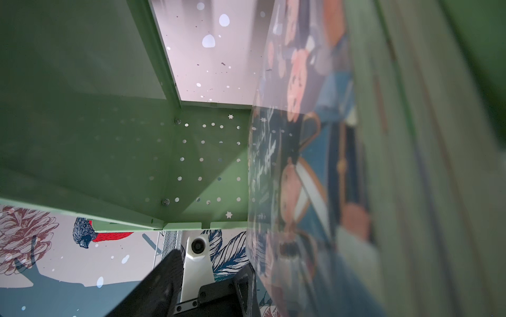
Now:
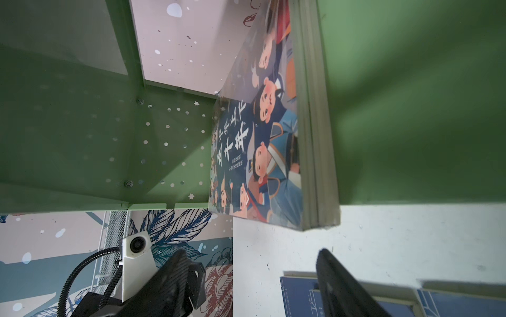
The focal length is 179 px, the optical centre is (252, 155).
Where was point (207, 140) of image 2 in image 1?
[243, 152]
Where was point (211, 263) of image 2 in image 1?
[264, 302]
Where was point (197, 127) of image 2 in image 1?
[232, 140]
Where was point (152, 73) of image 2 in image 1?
hidden
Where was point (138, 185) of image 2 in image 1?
[174, 203]
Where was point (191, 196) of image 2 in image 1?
[229, 215]
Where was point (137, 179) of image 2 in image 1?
[174, 196]
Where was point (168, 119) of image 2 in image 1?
[203, 135]
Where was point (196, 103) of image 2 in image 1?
[230, 116]
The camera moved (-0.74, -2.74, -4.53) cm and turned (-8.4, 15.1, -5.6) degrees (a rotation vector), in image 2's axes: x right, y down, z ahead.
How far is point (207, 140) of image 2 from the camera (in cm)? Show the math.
In image 1: (243, 152)
Lens distortion: small
Corrected for the turn = (243, 152) rotated by (8.4, -15.1, 5.6) degrees = (195, 121)
Shift in y = 121 - 140 = -19 px
Pixels from centre = 121 - 155 = -34 px
Depth = (focal length * move down - pixels from centre * move ahead) / shift = (179 * (-2.74) - (-34) * (-4.53)) / (-19) = (-490.46 - 154.02) / (-19) = -644.48 / (-19) = 33.9 cm
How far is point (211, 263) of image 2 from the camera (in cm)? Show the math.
In image 1: (264, 302)
Lens distortion: small, but non-square pixels can throw off triangulation
Estimated depth ~ 63.6 cm
